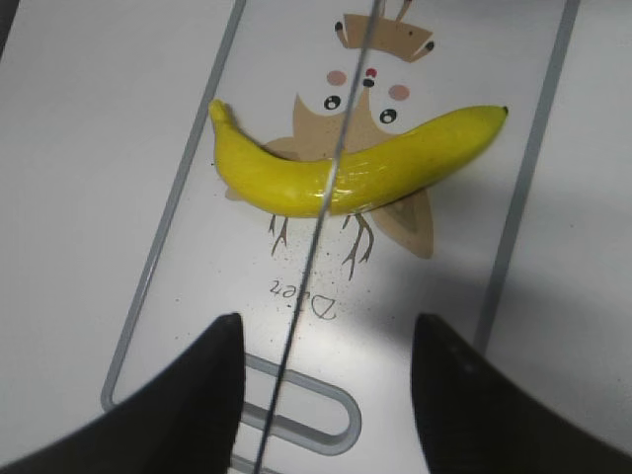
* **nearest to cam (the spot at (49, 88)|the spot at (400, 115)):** spot at (400, 115)
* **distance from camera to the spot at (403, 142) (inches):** 11.0
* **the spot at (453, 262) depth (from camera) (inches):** 11.7
